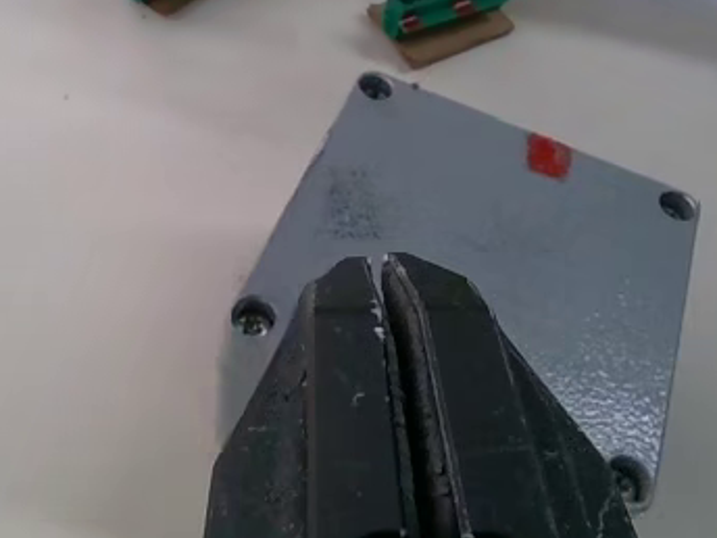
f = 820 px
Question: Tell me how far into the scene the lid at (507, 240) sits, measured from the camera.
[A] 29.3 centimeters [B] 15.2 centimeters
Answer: [B] 15.2 centimeters

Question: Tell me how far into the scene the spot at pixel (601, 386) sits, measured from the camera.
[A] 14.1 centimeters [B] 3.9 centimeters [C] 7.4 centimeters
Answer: [A] 14.1 centimeters

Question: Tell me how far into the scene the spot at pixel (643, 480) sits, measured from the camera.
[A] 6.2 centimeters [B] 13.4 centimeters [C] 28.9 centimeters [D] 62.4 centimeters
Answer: [B] 13.4 centimeters

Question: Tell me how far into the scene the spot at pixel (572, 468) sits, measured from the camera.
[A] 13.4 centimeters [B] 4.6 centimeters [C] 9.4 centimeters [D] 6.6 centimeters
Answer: [D] 6.6 centimeters

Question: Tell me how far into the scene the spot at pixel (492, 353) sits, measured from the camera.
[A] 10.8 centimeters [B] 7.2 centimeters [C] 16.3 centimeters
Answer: [B] 7.2 centimeters

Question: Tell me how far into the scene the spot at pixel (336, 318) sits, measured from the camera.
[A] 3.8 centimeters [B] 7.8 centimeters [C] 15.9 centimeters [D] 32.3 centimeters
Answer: [B] 7.8 centimeters

